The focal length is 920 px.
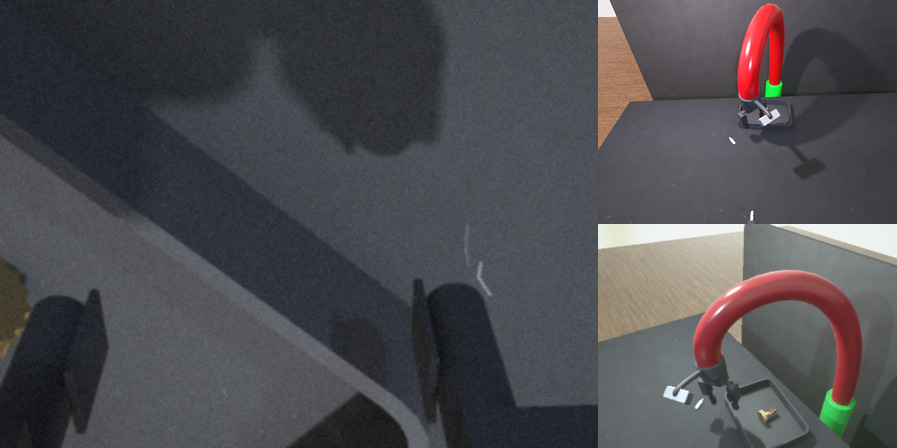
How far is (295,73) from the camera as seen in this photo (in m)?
0.226

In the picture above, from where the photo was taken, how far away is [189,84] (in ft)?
0.768

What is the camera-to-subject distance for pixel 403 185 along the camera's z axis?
0.238 m

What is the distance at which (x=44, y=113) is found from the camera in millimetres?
214

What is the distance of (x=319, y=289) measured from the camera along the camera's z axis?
0.238 m

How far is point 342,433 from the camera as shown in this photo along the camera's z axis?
0.290m

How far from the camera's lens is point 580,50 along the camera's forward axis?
20.9cm

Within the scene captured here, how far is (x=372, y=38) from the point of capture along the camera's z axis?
217 millimetres

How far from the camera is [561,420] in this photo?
0.456ft
